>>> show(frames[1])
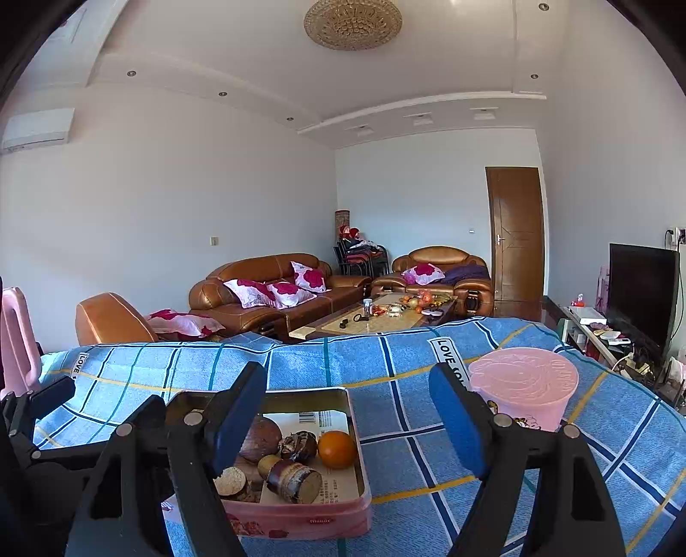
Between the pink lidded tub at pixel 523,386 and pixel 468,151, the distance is 439 centimetres.
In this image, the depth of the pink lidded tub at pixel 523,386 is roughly 17 centimetres.
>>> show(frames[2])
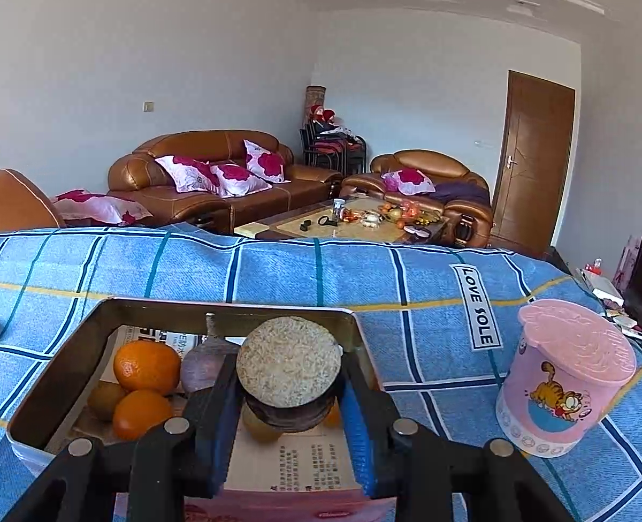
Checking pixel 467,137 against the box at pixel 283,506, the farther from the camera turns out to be pixel 467,137.
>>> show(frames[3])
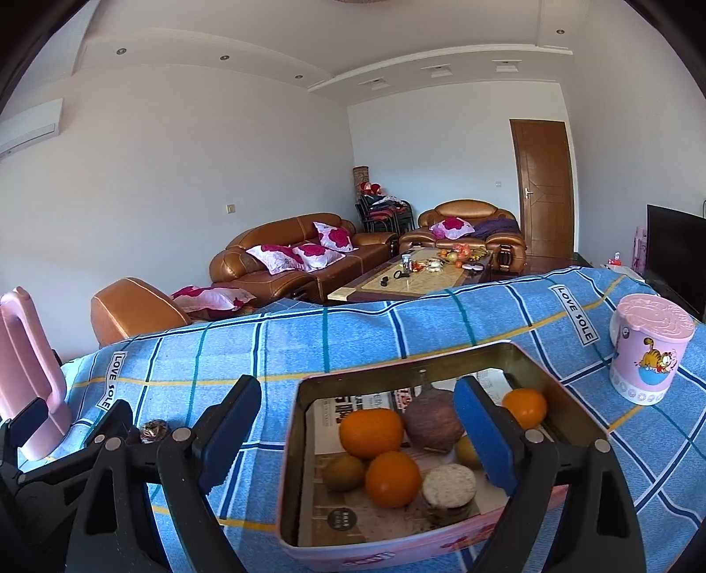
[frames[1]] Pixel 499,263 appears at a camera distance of 356 centimetres.
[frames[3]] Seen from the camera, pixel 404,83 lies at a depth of 304 centimetres.
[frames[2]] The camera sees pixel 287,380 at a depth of 10 centimetres.
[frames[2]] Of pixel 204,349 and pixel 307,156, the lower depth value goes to pixel 204,349.
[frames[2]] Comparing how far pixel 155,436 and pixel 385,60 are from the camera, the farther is pixel 385,60.
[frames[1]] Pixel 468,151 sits 341 centimetres from the camera.
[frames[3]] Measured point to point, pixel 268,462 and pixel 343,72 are 414 centimetres apart.
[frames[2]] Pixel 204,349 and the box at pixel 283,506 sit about 11 centimetres from each other.
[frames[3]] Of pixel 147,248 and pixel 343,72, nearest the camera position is pixel 147,248.
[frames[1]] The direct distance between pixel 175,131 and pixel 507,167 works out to 447 centimetres.
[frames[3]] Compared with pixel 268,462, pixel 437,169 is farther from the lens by 345 centimetres.
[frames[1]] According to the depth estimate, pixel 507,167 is 318 centimetres from the camera.
